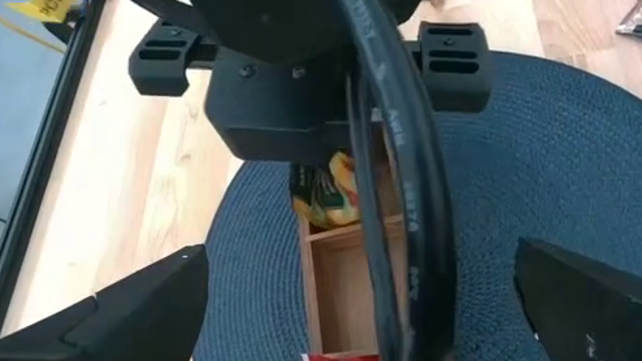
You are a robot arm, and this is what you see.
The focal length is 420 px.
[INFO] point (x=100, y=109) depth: 0.51m
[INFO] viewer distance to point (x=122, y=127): 0.48m
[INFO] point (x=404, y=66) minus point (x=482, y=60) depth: -0.12m
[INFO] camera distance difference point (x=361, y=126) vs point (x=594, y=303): 0.06m
